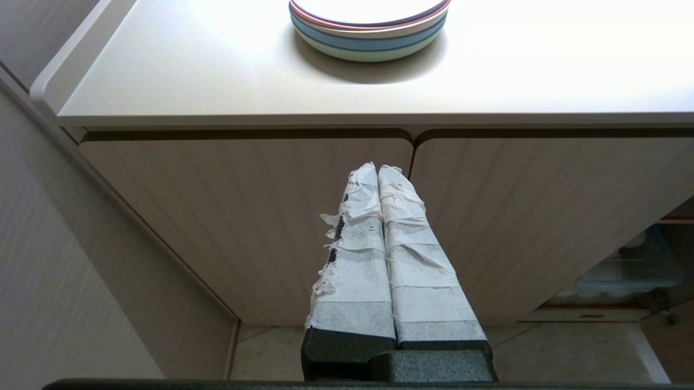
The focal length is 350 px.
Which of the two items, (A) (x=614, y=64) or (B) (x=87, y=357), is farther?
(B) (x=87, y=357)

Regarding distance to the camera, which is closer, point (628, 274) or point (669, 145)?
point (669, 145)

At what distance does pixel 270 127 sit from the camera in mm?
398

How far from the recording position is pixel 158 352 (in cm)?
70.9

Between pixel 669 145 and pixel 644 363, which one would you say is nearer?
pixel 669 145

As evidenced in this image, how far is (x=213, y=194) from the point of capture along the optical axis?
50.0 cm

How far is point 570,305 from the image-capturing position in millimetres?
1050

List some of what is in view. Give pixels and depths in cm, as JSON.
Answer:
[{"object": "closed cabinet doors", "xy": [217, 217], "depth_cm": 55.3}]

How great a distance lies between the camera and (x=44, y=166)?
17.52 inches

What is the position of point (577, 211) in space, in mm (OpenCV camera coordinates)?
(349, 16, 522)

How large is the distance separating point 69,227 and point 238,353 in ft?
2.527

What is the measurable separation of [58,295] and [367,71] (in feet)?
1.673

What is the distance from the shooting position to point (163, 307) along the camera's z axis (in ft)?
2.370

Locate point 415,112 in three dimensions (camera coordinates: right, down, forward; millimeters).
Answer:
(73, -94, 373)

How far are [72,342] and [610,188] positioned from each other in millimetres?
789

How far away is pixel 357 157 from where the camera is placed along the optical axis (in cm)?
42.9

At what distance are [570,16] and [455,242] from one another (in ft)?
1.237

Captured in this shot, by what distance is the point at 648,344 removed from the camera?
1076 millimetres
